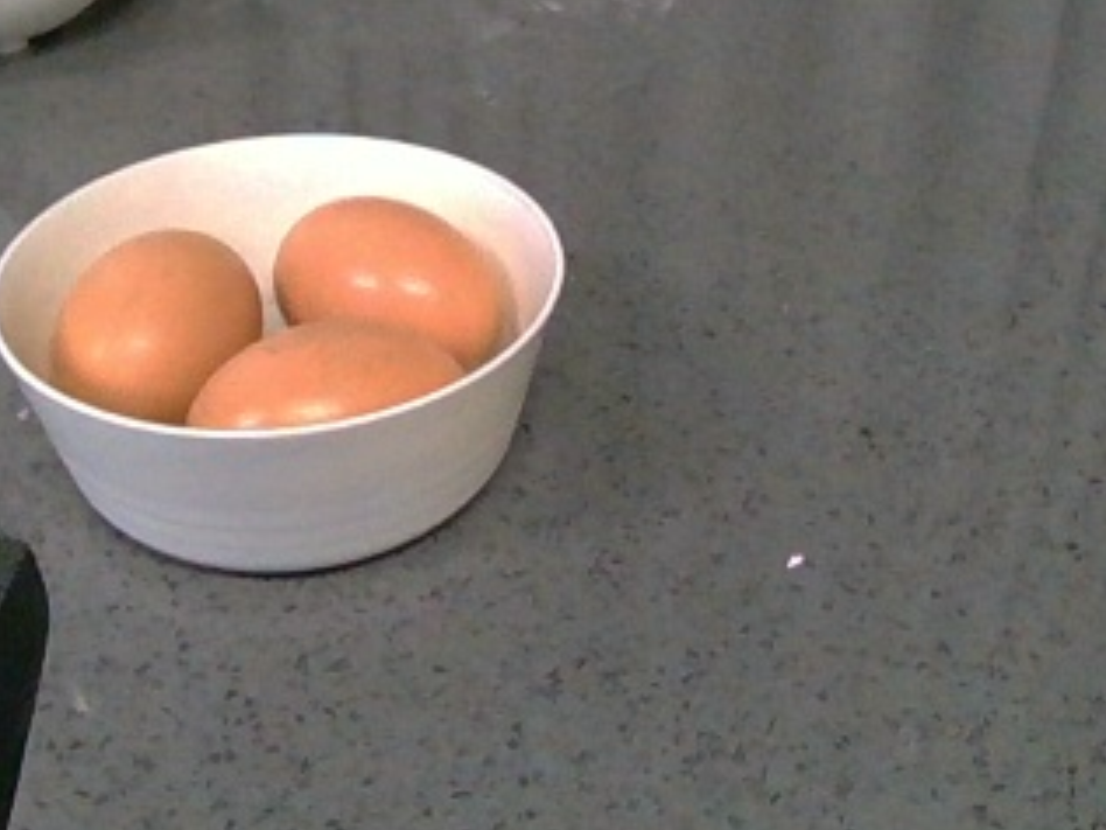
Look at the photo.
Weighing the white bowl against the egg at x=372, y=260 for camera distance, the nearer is the white bowl.
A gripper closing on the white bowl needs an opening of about 10.4 centimetres.
